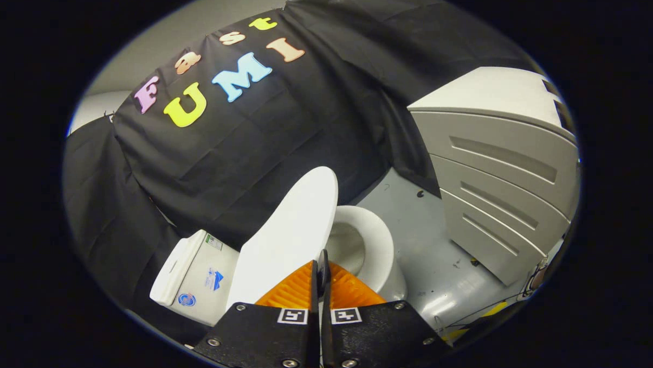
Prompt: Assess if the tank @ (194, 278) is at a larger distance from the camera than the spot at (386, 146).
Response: no

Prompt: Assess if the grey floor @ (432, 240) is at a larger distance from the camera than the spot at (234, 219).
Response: no

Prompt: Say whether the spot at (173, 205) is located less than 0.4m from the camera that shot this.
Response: no

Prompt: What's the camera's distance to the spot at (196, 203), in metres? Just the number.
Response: 0.939

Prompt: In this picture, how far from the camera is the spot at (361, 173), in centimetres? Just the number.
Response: 117.2

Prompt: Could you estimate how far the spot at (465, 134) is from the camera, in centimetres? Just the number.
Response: 20.1

